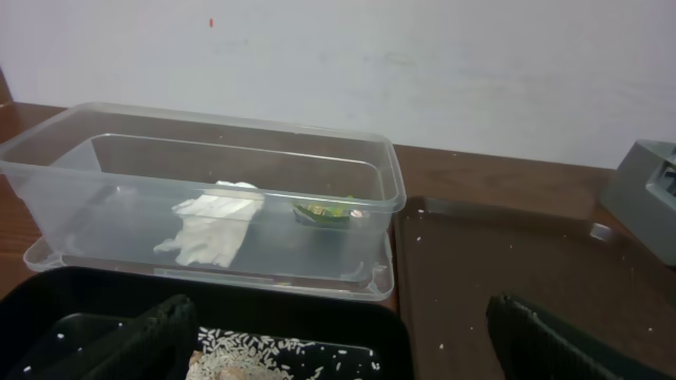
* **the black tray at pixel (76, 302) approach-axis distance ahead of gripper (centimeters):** 12
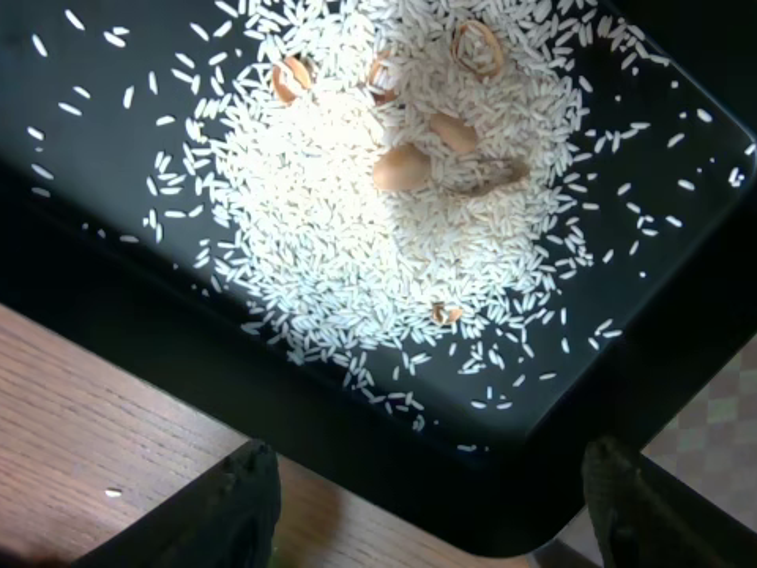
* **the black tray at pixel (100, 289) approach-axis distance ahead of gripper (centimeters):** 8
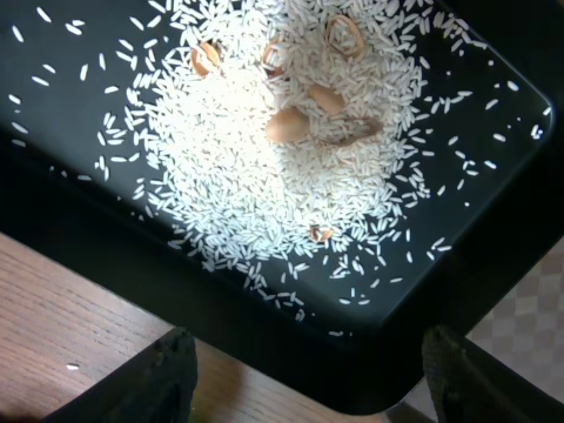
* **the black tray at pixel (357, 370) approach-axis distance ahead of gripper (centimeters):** 8
